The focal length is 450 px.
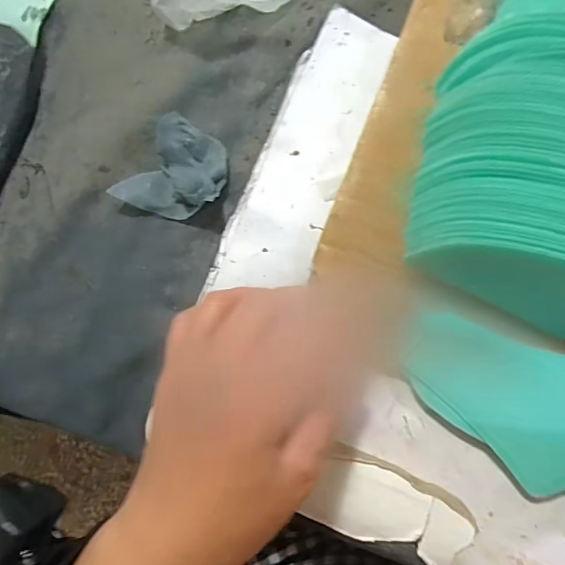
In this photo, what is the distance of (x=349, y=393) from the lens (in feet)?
0.856

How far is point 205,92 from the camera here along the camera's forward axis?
0.963 ft

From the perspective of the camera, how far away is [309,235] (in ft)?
0.929

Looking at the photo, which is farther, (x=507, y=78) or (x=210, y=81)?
(x=210, y=81)

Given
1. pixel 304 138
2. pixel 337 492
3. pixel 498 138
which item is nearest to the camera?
pixel 498 138

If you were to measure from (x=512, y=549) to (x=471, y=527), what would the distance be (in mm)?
25

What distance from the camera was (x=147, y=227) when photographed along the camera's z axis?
286 millimetres

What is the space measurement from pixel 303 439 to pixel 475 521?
133 mm

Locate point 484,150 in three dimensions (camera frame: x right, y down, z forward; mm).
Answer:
(102, -67, 225)

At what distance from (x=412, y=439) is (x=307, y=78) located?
0.236 m

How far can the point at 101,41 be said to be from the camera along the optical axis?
298 mm

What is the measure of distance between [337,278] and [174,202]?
0.115 m

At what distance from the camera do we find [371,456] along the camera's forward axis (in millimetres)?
261

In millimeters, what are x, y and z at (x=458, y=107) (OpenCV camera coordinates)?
(93, -92, 235)

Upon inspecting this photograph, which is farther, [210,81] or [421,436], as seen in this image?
[210,81]

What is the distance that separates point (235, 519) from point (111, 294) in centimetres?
16.2

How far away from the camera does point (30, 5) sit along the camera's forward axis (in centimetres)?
30.4

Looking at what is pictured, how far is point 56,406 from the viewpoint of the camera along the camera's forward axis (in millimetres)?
279

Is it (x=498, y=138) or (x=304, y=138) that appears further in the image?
(x=304, y=138)

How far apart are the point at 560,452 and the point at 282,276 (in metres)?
0.187

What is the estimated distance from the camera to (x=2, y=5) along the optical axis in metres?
0.305

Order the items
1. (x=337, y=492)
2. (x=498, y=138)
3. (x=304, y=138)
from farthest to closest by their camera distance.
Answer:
1. (x=304, y=138)
2. (x=337, y=492)
3. (x=498, y=138)

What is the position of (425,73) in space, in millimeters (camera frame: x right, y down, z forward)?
(91, -133, 282)
